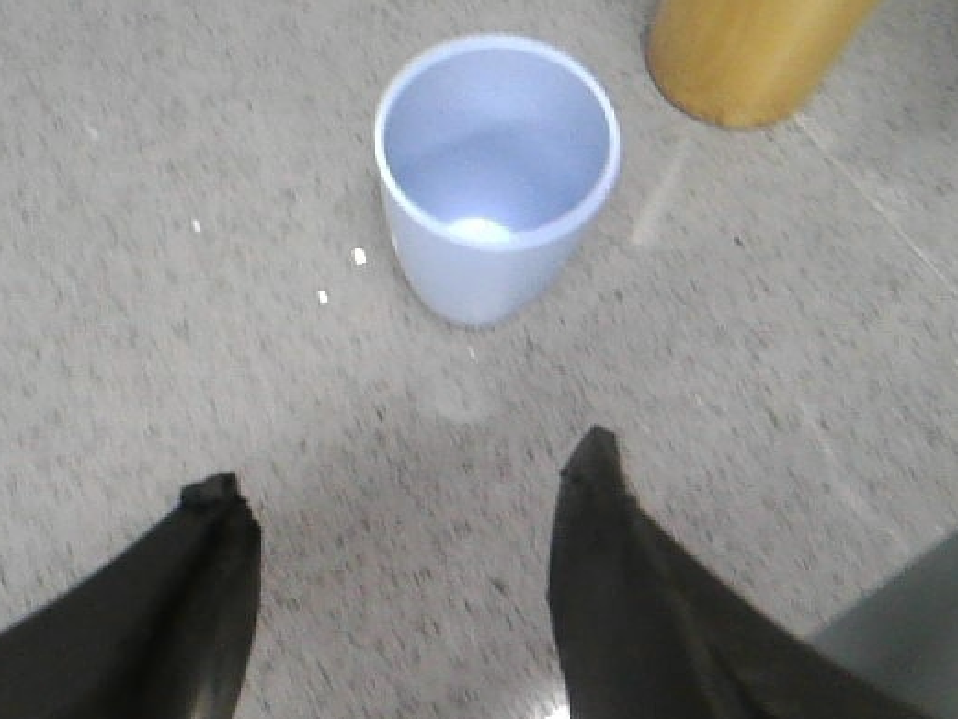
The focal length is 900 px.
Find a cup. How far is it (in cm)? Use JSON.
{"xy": [497, 129], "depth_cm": 33.7}
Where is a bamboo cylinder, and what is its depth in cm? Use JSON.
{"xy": [758, 11], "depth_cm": 34.9}
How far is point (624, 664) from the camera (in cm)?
9.7
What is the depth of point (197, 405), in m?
0.364
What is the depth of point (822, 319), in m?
0.381
